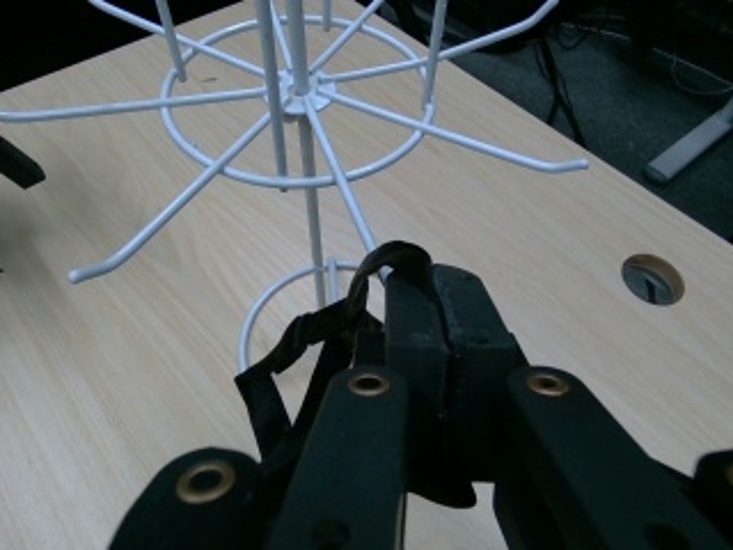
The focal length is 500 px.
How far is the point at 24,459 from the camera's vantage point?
0.308 metres

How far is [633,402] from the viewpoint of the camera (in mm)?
331

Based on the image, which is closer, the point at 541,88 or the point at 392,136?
the point at 392,136

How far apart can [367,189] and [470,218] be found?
0.093 meters

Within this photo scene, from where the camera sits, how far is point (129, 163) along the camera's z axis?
0.448 m

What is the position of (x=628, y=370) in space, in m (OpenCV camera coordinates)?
(0.185, 0.067, 0.344)

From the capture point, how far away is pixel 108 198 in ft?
1.396

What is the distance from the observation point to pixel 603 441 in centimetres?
6.0

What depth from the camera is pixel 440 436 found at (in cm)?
8.5

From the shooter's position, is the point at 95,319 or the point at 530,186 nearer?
the point at 95,319

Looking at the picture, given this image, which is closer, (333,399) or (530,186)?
(333,399)

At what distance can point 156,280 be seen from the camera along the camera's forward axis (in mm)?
381

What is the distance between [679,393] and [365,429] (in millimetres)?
352

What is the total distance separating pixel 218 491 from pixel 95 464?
11.93 inches

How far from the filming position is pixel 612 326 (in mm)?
363

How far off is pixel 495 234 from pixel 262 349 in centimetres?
20.7

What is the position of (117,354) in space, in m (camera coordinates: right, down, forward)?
(-0.171, 0.055, 0.348)
